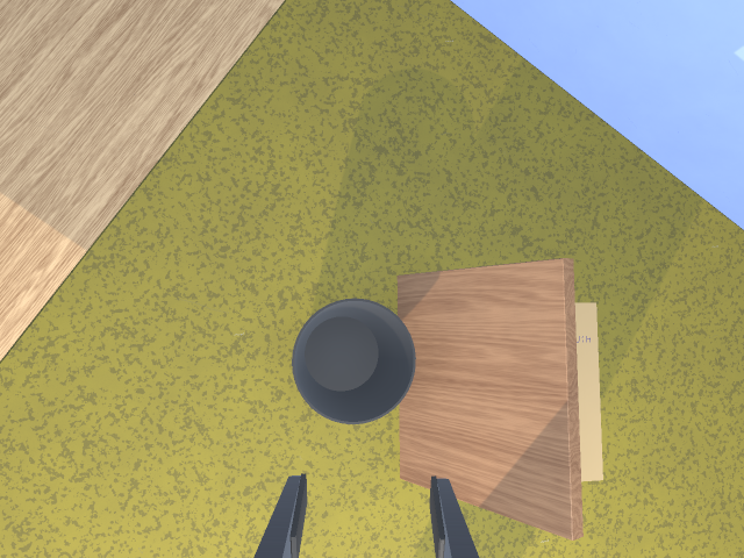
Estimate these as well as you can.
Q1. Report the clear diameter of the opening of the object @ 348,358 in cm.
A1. 8.3 cm

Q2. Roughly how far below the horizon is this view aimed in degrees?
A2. 80 degrees

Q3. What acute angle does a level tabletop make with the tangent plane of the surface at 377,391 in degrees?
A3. 81 degrees

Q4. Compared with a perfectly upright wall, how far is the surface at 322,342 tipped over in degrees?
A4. 90 degrees

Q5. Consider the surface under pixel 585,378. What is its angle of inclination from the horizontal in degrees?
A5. 0 degrees

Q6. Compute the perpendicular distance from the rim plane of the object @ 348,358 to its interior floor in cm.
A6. 7.9 cm

